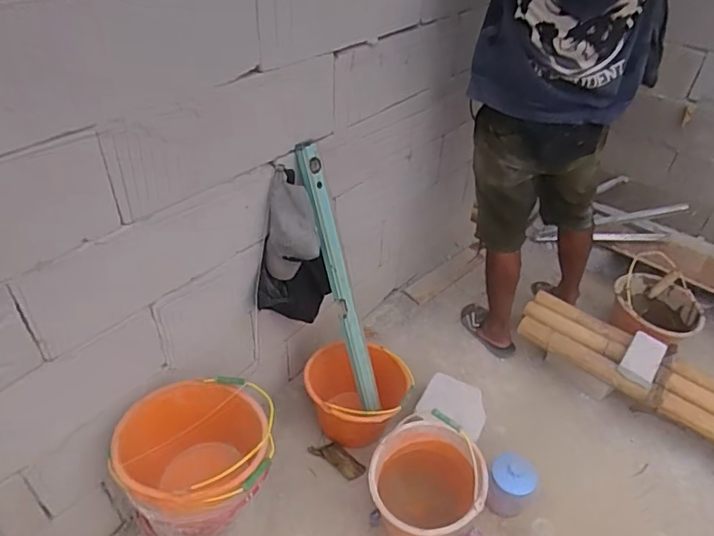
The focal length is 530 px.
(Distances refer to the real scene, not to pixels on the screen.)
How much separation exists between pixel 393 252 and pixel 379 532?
3.310 ft

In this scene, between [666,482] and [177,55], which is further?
[666,482]

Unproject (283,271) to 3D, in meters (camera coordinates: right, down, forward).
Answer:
(-0.198, 0.011, 1.440)

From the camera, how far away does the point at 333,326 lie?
179.3 centimetres

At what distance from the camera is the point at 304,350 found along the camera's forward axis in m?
1.849

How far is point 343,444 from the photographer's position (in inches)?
64.12

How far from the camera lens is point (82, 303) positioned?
108.4 cm

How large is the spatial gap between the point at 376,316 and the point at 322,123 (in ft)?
3.370

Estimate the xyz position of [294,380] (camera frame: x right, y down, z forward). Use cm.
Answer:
(-22.2, 40.2, 188.2)

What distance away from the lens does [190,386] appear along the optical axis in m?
1.260

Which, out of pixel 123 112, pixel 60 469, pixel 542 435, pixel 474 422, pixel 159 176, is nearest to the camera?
pixel 123 112

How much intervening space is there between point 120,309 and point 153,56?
0.537 m

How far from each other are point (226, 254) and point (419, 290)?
4.107 ft

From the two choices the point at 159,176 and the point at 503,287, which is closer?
the point at 159,176

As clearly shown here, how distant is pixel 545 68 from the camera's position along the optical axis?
4.553ft

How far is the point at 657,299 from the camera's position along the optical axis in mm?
2062

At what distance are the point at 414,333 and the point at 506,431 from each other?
526 millimetres

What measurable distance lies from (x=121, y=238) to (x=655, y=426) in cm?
182.8

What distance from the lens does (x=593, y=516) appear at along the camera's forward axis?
1.575 m

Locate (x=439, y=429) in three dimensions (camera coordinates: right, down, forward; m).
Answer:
(0.240, 0.467, 1.509)

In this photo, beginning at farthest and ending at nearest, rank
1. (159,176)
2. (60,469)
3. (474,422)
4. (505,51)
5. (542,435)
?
(542,435) > (474,422) > (505,51) > (60,469) > (159,176)

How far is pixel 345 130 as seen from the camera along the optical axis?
1.468 m

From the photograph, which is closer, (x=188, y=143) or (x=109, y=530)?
(x=188, y=143)
